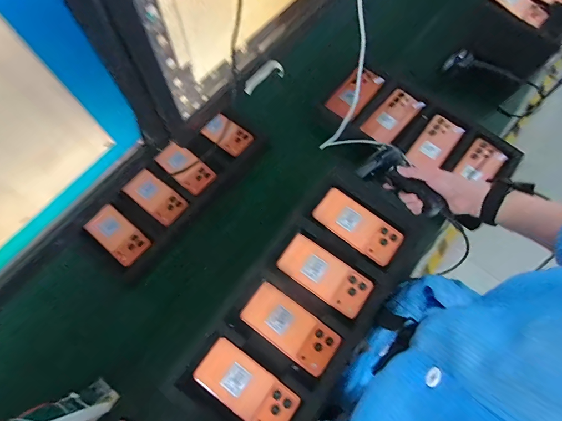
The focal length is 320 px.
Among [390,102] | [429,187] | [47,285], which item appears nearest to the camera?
[429,187]

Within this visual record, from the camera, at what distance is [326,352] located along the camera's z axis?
520 mm

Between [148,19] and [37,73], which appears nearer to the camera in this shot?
[37,73]

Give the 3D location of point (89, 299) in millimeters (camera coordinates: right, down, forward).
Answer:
(-392, 182, 644)

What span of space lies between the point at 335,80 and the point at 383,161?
0.29 meters

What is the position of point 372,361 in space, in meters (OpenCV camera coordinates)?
(0.135, 0.223, 0.465)

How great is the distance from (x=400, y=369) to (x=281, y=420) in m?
0.22

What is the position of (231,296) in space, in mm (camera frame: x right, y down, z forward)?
(-86, 149, 550)

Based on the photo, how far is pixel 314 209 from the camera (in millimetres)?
603

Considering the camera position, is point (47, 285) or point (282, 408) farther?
point (47, 285)

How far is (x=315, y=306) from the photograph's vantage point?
0.55 metres

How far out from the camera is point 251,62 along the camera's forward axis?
1.087 feet

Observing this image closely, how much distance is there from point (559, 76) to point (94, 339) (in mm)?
2291

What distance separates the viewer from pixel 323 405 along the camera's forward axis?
0.50 m

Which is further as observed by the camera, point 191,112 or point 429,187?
point 429,187

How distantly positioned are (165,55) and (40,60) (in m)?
0.09

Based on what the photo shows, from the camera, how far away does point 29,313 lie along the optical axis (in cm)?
59.0

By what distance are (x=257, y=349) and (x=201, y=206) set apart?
1.139 ft

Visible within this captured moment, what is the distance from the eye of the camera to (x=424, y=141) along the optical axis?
30.19 inches

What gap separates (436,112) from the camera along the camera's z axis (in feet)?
2.60

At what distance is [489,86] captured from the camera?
81.3cm

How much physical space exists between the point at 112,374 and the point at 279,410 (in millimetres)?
364

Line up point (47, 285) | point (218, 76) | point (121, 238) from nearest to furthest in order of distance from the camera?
point (218, 76) → point (47, 285) → point (121, 238)
